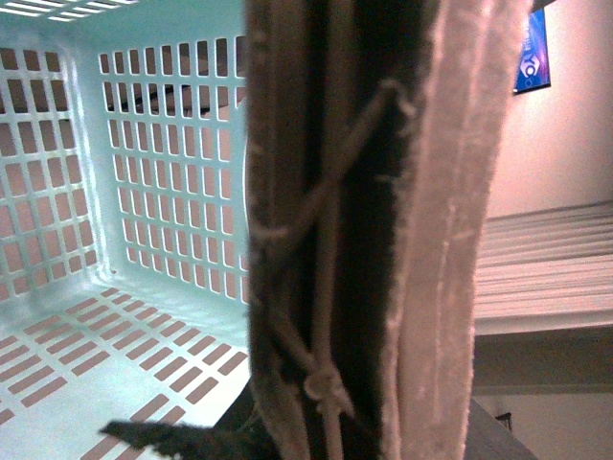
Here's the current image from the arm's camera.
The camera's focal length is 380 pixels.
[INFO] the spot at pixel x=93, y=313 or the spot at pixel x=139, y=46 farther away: the spot at pixel x=93, y=313
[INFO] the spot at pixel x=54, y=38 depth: 11 inches
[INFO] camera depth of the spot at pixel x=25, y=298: 12 inches
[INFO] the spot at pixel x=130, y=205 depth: 13 inches
